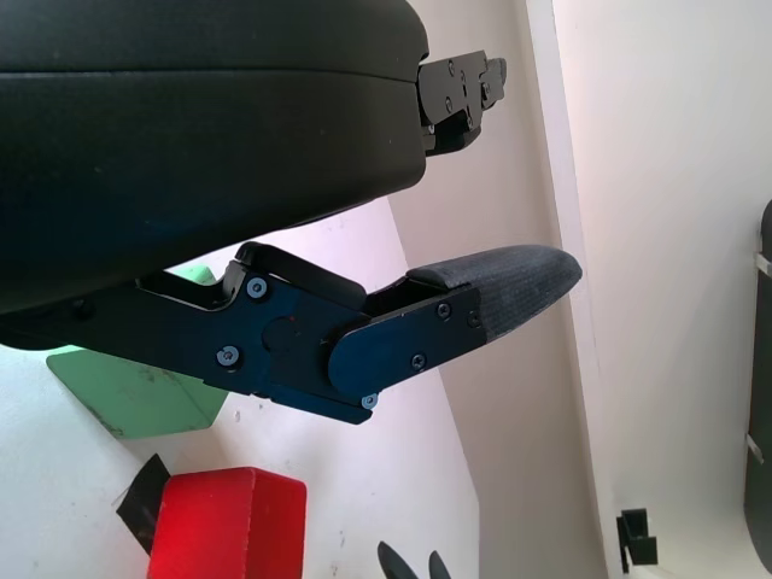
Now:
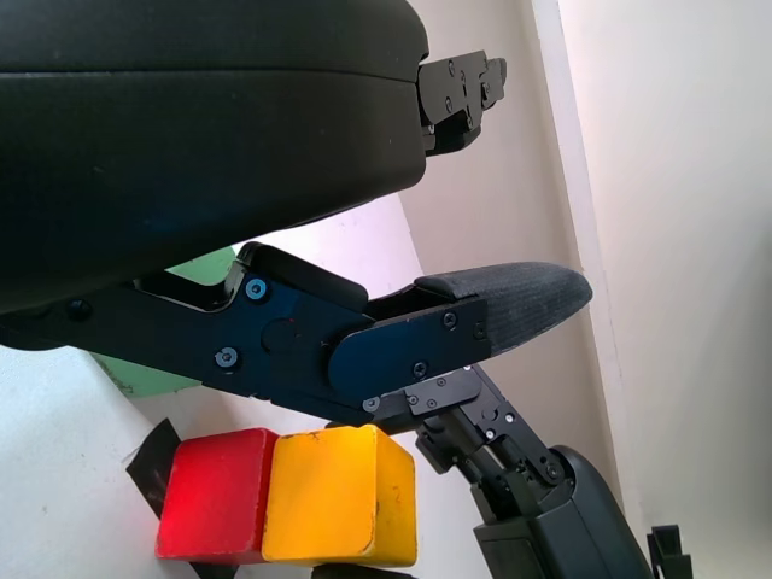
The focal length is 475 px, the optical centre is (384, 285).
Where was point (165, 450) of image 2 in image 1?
[155, 486]
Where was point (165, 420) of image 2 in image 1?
[155, 455]
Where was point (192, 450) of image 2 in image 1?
[182, 485]
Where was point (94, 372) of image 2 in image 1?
[83, 417]
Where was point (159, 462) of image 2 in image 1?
[149, 500]
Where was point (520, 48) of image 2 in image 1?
[514, 49]
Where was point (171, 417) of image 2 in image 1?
[161, 453]
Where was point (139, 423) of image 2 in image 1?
[128, 463]
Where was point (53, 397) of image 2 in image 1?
[43, 449]
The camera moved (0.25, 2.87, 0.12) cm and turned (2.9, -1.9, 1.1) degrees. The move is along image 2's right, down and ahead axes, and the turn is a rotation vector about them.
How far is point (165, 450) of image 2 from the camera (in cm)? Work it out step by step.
In image 1: (155, 486)
Lens distortion: small
Corrected for the turn = (155, 486) rotated by (-2.9, 1.9, -1.1) degrees = (173, 516)
Shift in y = 516 − 450 = 66 px
Pixels from centre = 516 − 285 = 231 px
Depth = (focal length × move down − pixels from centre × move ahead) / shift = (475 × 2.87 − 231 × 0.12) / 66 = (1363.25 − 27.72) / 66 = 1335.53 / 66 = 20.2 cm
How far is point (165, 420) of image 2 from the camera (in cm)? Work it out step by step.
In image 1: (155, 455)
Lens distortion: small
Corrected for the turn = (155, 455) rotated by (-2.9, 1.9, -1.1) degrees = (173, 484)
Shift in y = 484 − 420 = 64 px
Pixels from centre = 484 − 285 = 199 px
Depth = (focal length × move down − pixels from centre × move ahead) / shift = (475 × 2.87 − 199 × 0.12) / 64 = (1363.25 − 23.88) / 64 = 1339.37 / 64 = 20.9 cm
